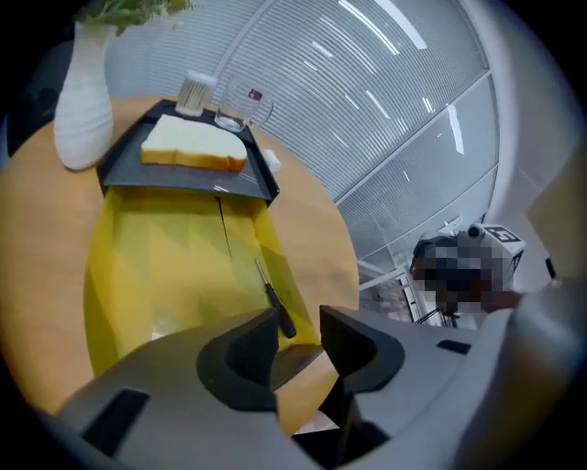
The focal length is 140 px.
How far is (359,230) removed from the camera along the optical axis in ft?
4.454

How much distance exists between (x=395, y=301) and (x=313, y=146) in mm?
2891

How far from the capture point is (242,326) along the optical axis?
0.218ft

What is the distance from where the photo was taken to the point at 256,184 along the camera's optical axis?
18.6 cm

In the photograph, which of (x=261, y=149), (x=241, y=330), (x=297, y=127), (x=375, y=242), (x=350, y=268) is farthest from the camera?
(x=375, y=242)

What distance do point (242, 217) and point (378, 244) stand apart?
1759 millimetres

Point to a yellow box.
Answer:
(155, 267)

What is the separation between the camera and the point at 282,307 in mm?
161

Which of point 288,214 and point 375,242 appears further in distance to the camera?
point 375,242

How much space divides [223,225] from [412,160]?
3.970 feet

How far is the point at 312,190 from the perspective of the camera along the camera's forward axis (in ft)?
1.588

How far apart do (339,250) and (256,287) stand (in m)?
0.267

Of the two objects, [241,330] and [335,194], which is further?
[335,194]

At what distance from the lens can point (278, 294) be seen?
0.172m

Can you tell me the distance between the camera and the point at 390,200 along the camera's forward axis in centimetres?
104.1

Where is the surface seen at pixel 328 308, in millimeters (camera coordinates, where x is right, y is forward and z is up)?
(24, 93, -53)

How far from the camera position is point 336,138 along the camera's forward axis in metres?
0.687

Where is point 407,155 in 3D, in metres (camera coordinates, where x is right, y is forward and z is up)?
(0.773, 0.720, 0.562)

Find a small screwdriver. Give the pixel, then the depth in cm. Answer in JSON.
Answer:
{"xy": [274, 298], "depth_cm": 16.4}
